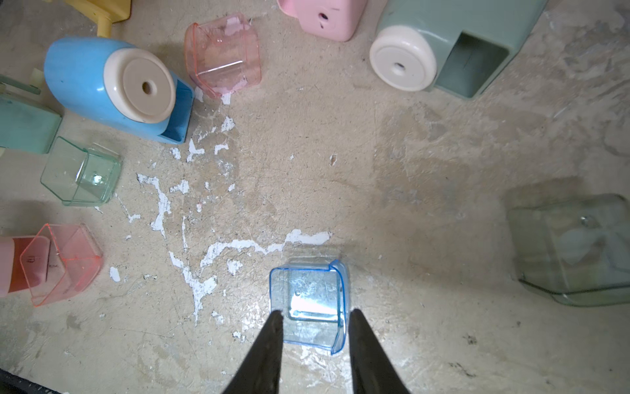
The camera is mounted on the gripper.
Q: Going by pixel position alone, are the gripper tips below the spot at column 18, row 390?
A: No.
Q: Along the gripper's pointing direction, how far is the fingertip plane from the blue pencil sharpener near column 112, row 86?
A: Around 0.101 m to go.
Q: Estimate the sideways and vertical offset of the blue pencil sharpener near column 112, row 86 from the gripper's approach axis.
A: The gripper should go 0.137 m to the left and 0.083 m up.
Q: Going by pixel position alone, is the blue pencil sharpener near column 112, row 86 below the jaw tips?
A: No.
